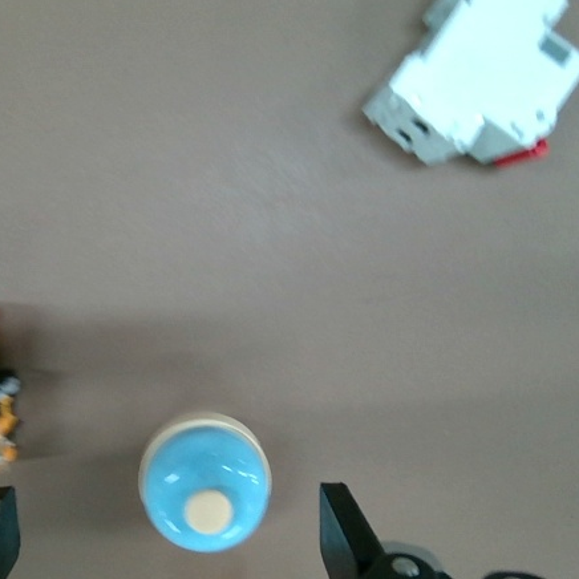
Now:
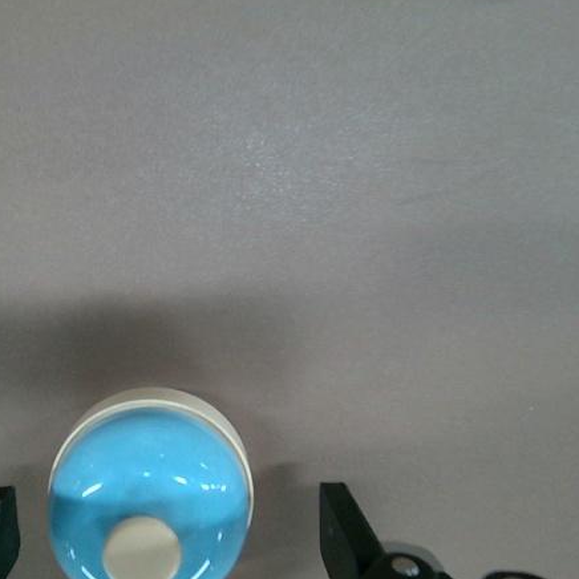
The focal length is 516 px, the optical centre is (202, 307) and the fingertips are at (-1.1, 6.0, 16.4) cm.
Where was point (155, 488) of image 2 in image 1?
[212, 473]
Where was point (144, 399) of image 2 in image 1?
[201, 419]
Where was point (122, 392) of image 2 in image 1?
[184, 414]
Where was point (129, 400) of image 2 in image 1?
[193, 419]
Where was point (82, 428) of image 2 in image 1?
[163, 436]
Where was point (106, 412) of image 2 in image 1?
[178, 427]
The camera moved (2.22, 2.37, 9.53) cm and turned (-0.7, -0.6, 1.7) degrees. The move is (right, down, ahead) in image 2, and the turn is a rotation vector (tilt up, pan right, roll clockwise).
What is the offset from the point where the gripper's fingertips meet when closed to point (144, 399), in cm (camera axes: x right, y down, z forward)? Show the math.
Match in image 1: (201, 419)
Lens distortion: small
With the camera's turn undone = (201, 419) rotated by (0.7, 0.6, -1.7) degrees = (210, 412)
Disparity in x = 210 - 144 = 66 px
Pixels from centre = 210 - 202 = 8 px
Depth = (focal length × move right - pixels from centre × move ahead) / disparity = (516 × 2.22 - 8 × 9.53) / 66 = (1145.52 - 76.24) / 66 = 1069.28 / 66 = 16.2 cm
Right of the camera = (x - centre x) × depth / focal length = (144 - 202) × 16.2 / 516 = -1.8 cm
Down from the camera = (y - centre y) × depth / focal length = (399 - 307) × 16.2 / 516 = 2.9 cm
From the fingertips = (right, down, depth) - fingertips = (-1.8, 2.9, 16.2) - (-1.1, 6.0, 16.4) = (-0.7, -3.1, -0.2) cm
Would closing now pinch that exact spot? no
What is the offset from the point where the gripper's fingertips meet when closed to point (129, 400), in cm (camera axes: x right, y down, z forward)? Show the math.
Match in image 1: (193, 419)
Lens distortion: small
With the camera's turn undone = (193, 419) rotated by (0.7, 0.6, -1.7) degrees = (202, 413)
Disparity in x = 202 - 129 = 73 px
Pixels from centre = 202 - 202 = 0 px
Depth = (focal length × move right - pixels from centre × move ahead) / disparity = (516 × 2.22 - 0 × 9.53) / 73 = (1145.52 - 0) / 73 = 1145.52 / 73 = 15.7 cm
Right of the camera = (x - centre x) × depth / focal length = (129 - 202) × 15.7 / 516 = -2.2 cm
Down from the camera = (y - centre y) × depth / focal length = (400 - 307) × 15.7 / 516 = 2.8 cm
From the fingertips = (right, down, depth) - fingertips = (-2.2, 2.8, 15.7) - (-1.1, 6.0, 16.4) = (-1.1, -3.2, -0.7) cm
Would closing now pinch that exact spot? no
